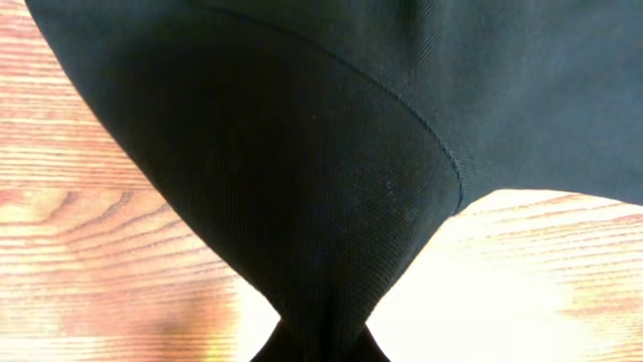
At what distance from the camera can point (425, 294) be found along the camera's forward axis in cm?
25.1

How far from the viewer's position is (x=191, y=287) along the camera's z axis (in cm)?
22.8

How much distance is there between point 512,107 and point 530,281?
0.149 meters

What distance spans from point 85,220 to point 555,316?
0.364 meters

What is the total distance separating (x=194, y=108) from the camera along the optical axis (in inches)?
6.30

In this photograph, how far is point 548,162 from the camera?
0.660 ft

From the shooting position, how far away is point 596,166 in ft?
0.667

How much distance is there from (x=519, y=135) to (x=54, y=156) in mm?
269

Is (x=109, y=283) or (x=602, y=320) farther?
(x=602, y=320)

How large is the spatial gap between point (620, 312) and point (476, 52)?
275 mm

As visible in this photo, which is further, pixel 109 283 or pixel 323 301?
pixel 109 283

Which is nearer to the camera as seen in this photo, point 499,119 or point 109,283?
point 499,119

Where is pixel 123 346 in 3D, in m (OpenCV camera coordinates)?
(-0.152, 0.125, 0.245)

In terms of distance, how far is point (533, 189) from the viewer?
209mm

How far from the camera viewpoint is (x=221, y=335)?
9.89 inches

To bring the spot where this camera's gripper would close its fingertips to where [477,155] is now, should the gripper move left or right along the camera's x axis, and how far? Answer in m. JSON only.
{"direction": "right", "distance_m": 0.093}

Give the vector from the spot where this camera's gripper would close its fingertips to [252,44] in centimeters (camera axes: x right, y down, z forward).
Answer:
(-3.3, -10.0, 6.3)

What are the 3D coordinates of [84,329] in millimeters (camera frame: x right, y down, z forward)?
(-174, 108, 236)

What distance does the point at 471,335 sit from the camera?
0.906ft

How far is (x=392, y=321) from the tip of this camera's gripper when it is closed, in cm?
19.0

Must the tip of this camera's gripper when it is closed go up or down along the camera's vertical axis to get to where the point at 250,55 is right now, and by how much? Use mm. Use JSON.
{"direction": "up", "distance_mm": 95}

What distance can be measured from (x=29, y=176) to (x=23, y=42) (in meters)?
0.074

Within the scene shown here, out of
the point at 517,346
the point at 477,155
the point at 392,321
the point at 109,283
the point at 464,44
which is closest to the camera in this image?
the point at 464,44

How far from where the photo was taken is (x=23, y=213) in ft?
0.636

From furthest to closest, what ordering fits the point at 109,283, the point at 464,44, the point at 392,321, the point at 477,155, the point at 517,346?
the point at 517,346
the point at 392,321
the point at 109,283
the point at 477,155
the point at 464,44

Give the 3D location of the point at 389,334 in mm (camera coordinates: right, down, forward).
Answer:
(55, 125, 266)

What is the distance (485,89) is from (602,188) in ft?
0.367
